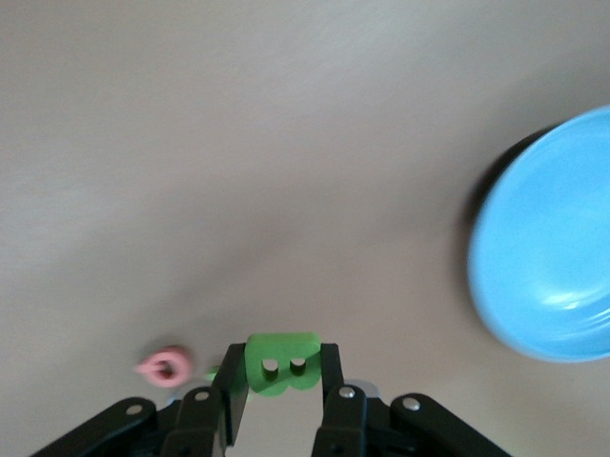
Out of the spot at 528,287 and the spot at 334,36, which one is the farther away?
The spot at 528,287.
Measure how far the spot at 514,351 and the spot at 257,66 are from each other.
approx 31.3 centimeters
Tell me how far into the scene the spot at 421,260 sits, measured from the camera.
Somewhere near 29.1 centimeters.
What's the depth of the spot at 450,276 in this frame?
Depth: 29.6 centimeters.
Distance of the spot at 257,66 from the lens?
The camera is 24.6 centimeters from the spot at 257,66.
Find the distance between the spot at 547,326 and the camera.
It's 30.5 centimeters away.
